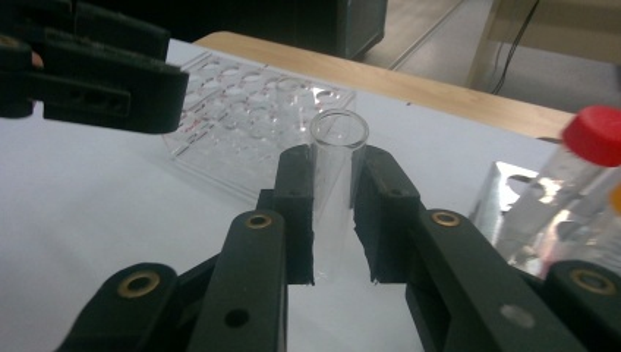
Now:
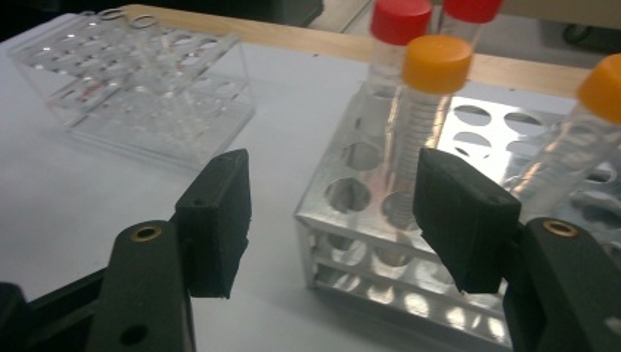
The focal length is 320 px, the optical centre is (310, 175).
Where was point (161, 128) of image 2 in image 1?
[271, 174]
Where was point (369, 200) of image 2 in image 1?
hidden
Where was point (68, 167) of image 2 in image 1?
[173, 198]
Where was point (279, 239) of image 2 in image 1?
[386, 309]
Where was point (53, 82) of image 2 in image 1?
hidden
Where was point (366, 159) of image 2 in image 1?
[524, 261]
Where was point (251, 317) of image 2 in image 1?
out of view
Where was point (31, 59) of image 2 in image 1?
hidden
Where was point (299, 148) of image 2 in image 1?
hidden
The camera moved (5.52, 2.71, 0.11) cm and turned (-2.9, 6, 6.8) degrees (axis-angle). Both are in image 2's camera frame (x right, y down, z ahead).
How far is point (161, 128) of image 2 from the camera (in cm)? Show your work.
Match in image 1: (271, 174)
Lens distortion: small
With the camera's turn undone = (271, 174) rotated by (2.9, -6, -6.8) degrees = (236, 164)
Shift in x = 236 - 161 = 75 px
Pixels from centre = 236 - 310 = -74 px
Depth = (focal length * move right - pixels from centre * move ahead) / shift = (320 * 5.52 - (-74) * 0.11) / 75 = (1766.4 - (-8.14)) / 75 = 1774.54 / 75 = 23.7 cm
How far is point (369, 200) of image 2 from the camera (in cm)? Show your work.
Match in image 1: hidden, so can't triangulate
Depth by eye ≈ 13.1 cm
